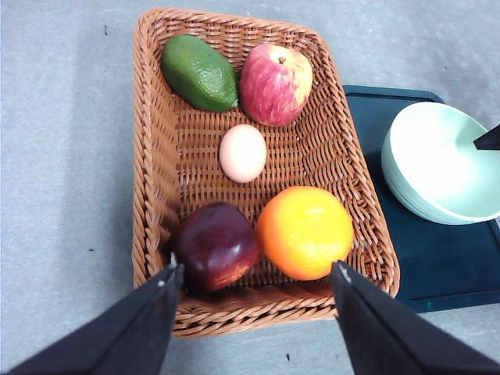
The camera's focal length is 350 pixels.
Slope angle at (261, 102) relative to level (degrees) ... 81
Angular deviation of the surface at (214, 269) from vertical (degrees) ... 51
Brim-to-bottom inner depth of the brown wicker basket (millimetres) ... 56
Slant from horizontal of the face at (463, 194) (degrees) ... 36
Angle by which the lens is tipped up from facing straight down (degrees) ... 30
